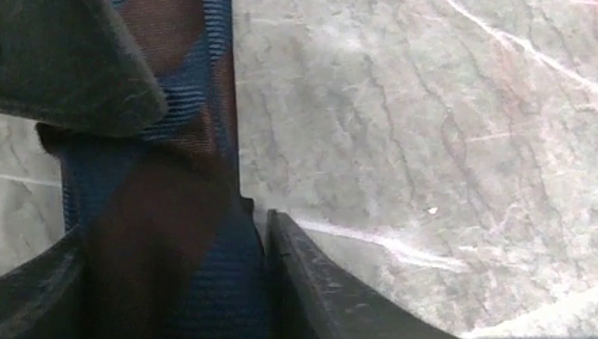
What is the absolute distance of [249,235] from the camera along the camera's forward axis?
13.9cm

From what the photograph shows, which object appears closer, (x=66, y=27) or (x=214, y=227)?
(x=66, y=27)

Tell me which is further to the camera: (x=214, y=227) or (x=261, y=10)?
(x=261, y=10)

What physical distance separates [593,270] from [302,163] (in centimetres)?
7.8

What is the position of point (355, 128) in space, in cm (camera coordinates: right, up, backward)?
(1.4, 1.1, -16.3)

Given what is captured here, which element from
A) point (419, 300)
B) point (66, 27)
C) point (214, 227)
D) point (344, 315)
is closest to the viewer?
point (344, 315)

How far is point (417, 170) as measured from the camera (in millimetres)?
163

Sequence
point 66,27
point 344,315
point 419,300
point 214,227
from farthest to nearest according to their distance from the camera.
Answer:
point 419,300 > point 214,227 > point 66,27 > point 344,315

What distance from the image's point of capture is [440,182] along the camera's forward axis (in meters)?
0.16

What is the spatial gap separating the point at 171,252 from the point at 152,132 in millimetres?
27

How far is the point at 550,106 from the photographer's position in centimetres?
17.0

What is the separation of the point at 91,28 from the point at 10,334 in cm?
5.9

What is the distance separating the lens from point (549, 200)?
0.545ft

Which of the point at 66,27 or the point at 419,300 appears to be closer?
the point at 66,27

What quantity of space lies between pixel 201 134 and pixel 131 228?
0.087 feet

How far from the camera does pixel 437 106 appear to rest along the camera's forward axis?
0.547 feet

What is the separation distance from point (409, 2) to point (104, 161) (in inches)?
3.72

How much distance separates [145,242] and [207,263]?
14 millimetres

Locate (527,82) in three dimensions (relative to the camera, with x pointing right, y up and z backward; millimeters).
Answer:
(60, 23, -170)

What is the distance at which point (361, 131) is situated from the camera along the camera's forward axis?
0.536ft

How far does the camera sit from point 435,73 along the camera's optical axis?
168 mm

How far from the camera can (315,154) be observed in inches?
6.34

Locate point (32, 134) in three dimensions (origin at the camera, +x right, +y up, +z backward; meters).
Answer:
(-0.071, 0.009, -0.154)
